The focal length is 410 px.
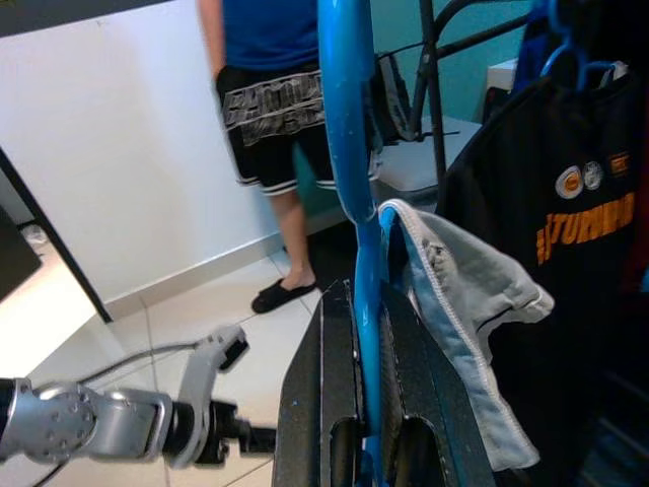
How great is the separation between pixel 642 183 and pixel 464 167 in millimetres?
223

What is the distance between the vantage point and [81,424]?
0.33 meters

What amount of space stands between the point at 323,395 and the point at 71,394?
1.152 feet

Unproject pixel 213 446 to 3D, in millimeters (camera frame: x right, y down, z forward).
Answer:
(-108, 202, 392)

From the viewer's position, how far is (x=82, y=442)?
0.33m

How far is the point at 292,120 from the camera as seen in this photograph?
115.3 centimetres

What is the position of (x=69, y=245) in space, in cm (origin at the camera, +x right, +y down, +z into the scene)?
(-81.8, 2.5, 129.9)

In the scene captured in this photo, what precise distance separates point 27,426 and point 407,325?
14.03 inches

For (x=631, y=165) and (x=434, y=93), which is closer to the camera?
(x=631, y=165)

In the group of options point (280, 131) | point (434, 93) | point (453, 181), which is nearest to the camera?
point (453, 181)

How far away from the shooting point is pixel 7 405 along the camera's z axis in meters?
0.31

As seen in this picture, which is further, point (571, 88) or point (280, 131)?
point (280, 131)

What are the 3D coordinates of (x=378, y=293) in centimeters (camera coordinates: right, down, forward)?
(1.1, 1.1, 8.2)

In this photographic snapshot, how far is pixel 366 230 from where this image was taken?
0.252 ft

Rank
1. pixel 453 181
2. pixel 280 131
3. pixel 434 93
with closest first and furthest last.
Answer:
1. pixel 453 181
2. pixel 434 93
3. pixel 280 131

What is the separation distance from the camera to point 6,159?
1151 millimetres

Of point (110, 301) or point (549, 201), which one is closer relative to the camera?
point (549, 201)

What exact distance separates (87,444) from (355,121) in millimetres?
376

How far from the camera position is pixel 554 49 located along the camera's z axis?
40.3 cm

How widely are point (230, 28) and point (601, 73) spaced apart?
890 millimetres

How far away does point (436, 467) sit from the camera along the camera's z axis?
2.45 inches

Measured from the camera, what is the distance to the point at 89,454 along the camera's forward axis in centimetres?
33.0

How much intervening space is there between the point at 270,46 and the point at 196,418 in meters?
0.94
